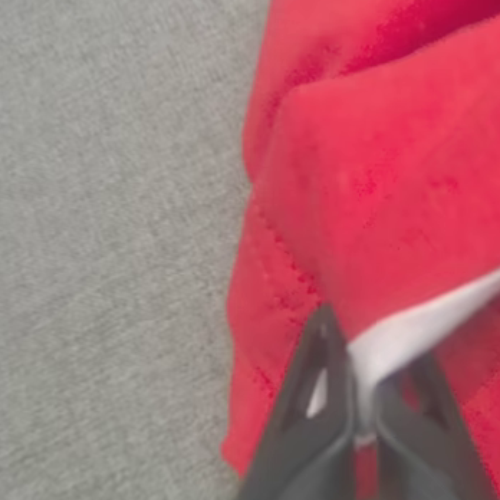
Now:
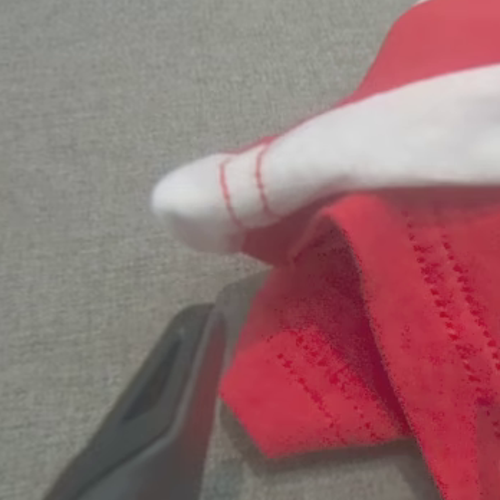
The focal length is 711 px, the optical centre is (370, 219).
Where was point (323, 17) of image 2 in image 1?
out of view
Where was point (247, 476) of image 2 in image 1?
out of view
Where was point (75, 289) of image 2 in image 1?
[42, 378]
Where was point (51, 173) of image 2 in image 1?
out of view
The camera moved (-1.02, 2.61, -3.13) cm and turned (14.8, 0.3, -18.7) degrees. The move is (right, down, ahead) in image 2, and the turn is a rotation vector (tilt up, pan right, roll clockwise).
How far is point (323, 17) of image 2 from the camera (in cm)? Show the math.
Same point in image 1: out of view, so can't triangulate
Estimated depth ≈ 23.3 cm
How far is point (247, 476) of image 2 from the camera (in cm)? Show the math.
Same point in image 1: out of view, so can't triangulate
Estimated depth ≈ 13.0 cm
